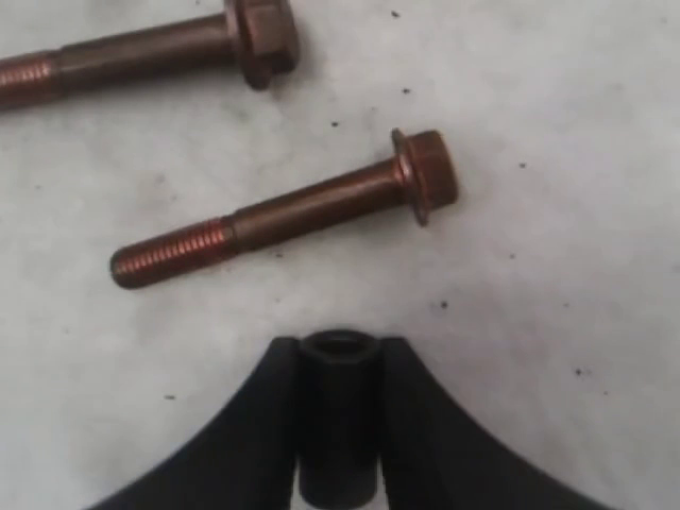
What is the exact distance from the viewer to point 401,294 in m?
0.120

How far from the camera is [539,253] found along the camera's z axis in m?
0.118

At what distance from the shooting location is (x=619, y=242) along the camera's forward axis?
0.117m

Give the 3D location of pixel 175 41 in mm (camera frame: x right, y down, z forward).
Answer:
(-31, -36, 100)

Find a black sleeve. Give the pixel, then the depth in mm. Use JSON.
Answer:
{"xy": [338, 426], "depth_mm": 101}

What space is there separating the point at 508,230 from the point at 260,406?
6.6 centimetres

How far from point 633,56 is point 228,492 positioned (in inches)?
4.34

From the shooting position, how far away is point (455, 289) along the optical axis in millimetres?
120

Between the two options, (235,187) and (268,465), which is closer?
(268,465)

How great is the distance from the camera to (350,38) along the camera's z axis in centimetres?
10.9

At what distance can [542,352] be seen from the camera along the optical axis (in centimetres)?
12.2

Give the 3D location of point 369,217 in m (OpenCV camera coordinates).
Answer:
(0.007, -0.003, 0.117)

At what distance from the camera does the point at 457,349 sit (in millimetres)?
123

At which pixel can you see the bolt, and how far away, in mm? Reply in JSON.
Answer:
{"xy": [288, 207], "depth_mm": 107}

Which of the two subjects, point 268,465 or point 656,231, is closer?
point 268,465

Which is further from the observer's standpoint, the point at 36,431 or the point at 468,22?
the point at 36,431

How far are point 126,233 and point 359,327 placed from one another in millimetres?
57

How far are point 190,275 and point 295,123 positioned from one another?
42 mm

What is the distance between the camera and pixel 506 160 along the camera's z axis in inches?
4.47
